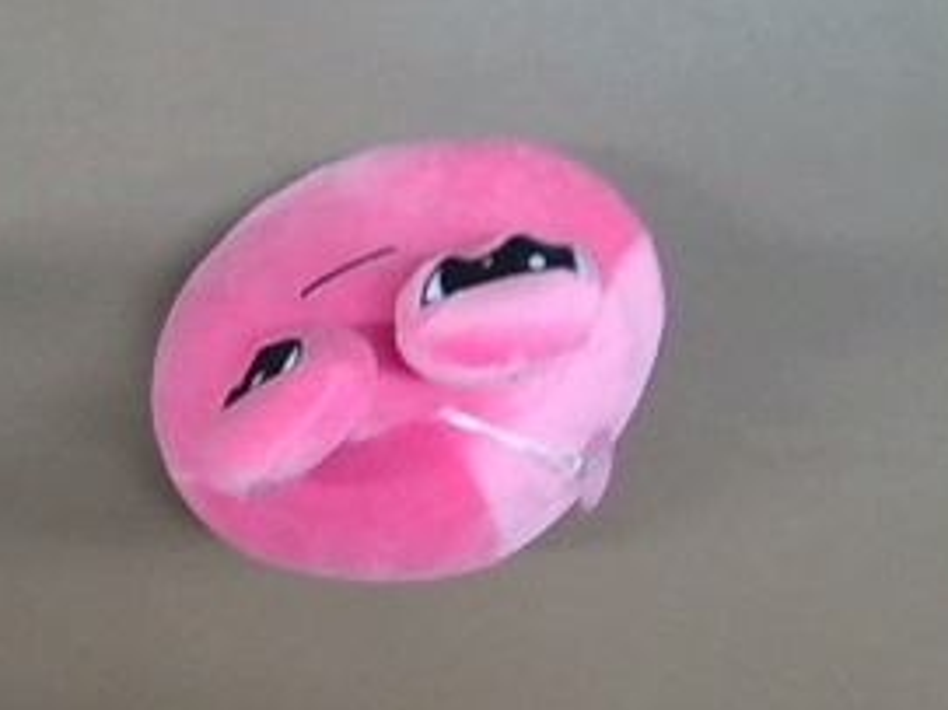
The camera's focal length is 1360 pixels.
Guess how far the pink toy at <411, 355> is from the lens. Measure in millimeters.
Somewhere near 386 mm.
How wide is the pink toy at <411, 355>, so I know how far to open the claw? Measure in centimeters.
That'd be about 17.2 cm.
